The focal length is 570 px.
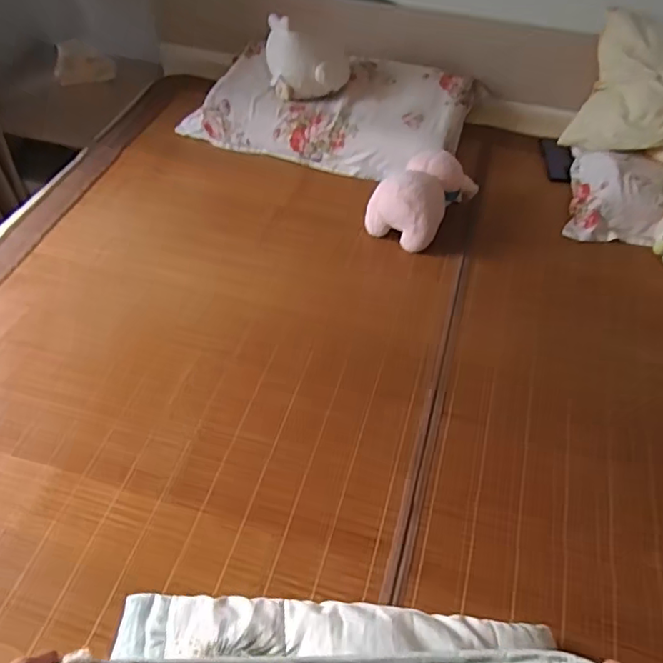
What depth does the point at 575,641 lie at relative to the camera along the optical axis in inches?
26.70

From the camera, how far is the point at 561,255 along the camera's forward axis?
44.72 inches

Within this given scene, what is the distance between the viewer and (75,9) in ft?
4.99

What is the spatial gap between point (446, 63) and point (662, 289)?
36.04 inches

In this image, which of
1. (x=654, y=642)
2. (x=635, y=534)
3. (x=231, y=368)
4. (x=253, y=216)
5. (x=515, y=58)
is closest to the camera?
(x=654, y=642)

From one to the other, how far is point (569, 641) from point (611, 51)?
3.826ft

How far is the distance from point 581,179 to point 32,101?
54.73 inches

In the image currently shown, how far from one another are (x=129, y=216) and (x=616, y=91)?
107.0 cm

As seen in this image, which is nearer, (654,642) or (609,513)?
(654,642)

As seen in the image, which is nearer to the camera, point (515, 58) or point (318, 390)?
point (318, 390)

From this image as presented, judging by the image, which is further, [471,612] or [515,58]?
[515,58]

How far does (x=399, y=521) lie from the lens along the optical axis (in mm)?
765

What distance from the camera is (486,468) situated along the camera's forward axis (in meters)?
0.83

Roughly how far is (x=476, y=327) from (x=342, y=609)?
54.4 centimetres

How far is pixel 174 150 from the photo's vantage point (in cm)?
127.7

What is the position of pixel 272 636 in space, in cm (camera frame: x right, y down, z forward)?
(-6.3, 32.9, 61.2)

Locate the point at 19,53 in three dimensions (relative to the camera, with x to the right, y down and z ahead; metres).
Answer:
(-0.789, -0.703, 1.437)

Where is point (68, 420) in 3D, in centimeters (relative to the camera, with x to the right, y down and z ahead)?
(-38.5, 13.0, 82.9)

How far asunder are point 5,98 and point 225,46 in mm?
581

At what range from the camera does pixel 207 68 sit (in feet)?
5.22

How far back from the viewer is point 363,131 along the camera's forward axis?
122.7cm

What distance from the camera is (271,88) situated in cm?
128.0

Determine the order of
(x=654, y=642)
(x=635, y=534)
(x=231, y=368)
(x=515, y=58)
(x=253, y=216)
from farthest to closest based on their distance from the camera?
(x=515, y=58)
(x=253, y=216)
(x=231, y=368)
(x=635, y=534)
(x=654, y=642)
